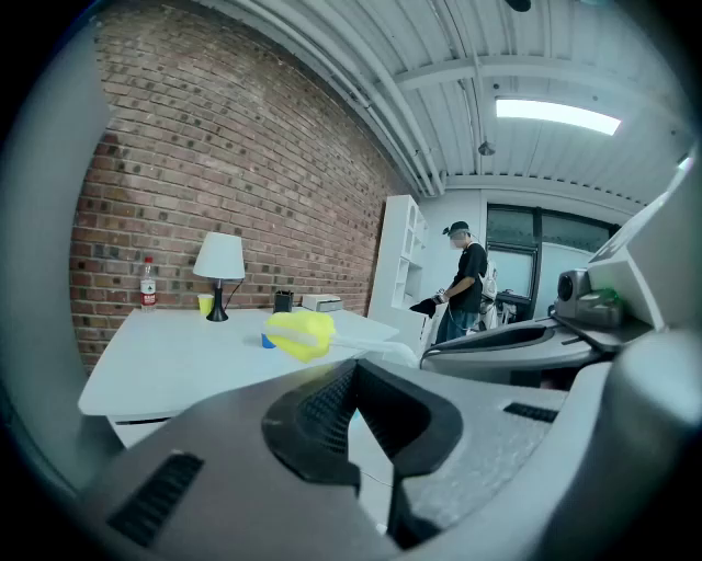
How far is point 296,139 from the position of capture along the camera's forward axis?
2.786 feet

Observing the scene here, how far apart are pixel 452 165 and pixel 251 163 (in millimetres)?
2776

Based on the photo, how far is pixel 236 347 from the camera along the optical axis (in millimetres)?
441

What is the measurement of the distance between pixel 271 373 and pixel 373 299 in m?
1.411

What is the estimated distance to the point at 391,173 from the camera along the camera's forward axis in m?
1.835

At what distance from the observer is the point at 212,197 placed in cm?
59.3

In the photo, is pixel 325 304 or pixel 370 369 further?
pixel 325 304

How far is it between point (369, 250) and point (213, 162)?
4.717 ft

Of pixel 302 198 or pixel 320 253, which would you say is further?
pixel 320 253

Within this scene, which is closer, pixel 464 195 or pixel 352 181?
pixel 352 181

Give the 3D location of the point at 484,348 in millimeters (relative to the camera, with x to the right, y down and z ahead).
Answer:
(80, 44, 81)

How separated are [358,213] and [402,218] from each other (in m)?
0.468

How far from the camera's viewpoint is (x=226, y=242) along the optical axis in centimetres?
53.5

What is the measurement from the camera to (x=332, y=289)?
1.366 metres

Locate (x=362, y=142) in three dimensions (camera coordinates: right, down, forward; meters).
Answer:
(0.096, -1.291, 1.335)

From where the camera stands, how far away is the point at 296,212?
3.211ft

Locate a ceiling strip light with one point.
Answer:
(557, 114)

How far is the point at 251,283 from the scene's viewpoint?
83.1cm
